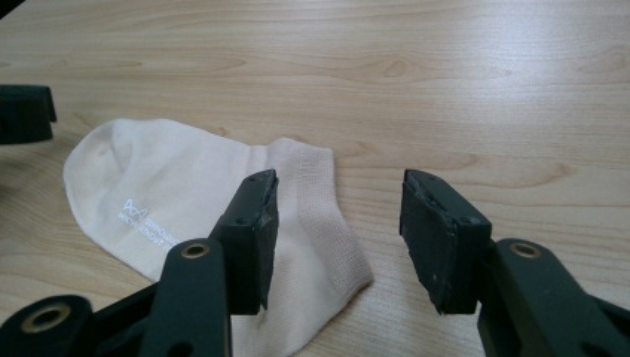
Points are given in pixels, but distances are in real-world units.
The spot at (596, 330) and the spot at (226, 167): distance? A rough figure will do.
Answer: 0.16 m
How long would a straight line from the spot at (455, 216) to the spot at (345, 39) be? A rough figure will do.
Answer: 0.17 m
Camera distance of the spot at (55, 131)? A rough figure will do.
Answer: 0.23 m
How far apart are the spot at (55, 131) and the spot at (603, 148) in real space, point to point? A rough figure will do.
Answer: 0.32 m
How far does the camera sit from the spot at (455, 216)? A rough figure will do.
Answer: 0.07 m
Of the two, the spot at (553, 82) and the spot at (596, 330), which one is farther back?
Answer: the spot at (553, 82)
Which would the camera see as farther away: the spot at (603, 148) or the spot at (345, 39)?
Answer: the spot at (345, 39)
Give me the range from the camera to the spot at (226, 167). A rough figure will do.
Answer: 0.17 m
